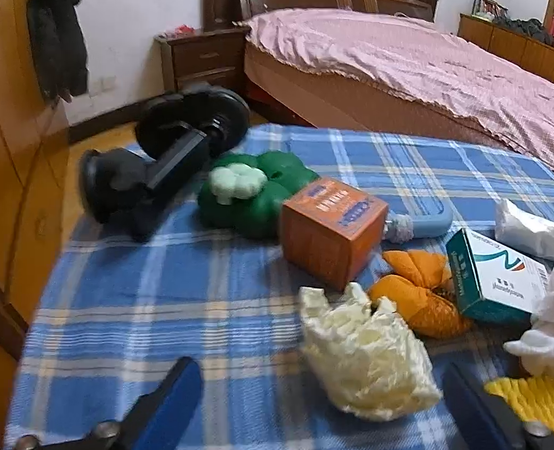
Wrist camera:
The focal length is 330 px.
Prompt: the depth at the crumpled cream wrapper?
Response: roughly 12.1 cm

